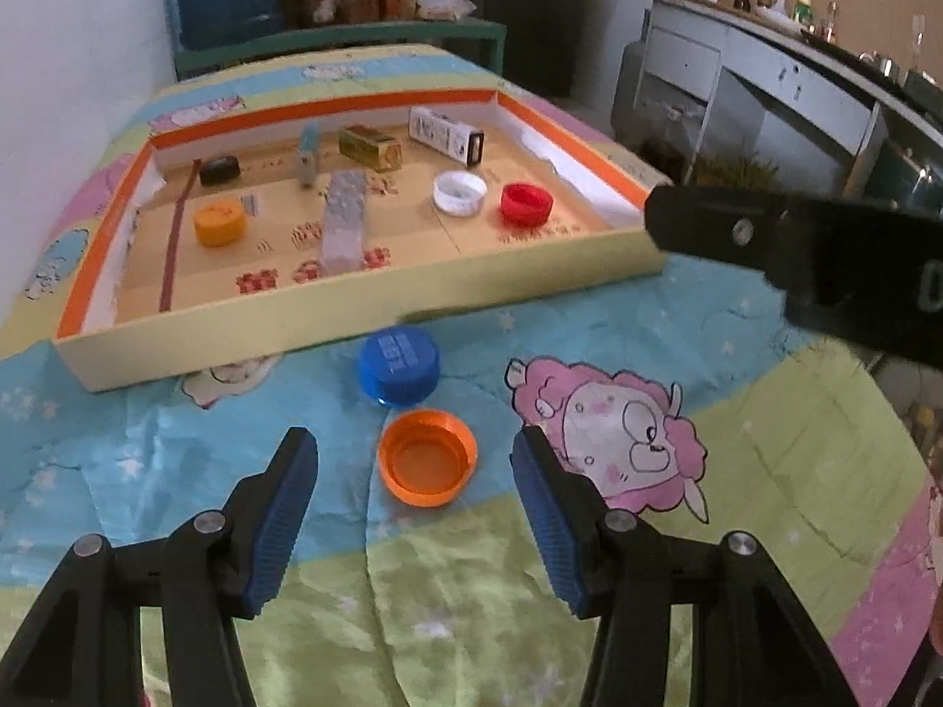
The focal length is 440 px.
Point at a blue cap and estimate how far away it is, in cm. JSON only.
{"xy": [399, 363], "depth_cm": 15.3}
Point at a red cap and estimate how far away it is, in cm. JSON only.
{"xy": [525, 203], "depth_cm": 24.9}
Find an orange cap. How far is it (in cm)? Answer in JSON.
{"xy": [220, 223], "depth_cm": 20.6}
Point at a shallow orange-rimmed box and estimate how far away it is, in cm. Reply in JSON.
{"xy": [352, 317], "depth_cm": 16.7}
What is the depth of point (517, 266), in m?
0.177
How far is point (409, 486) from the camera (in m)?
0.128
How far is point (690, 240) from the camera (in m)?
0.092
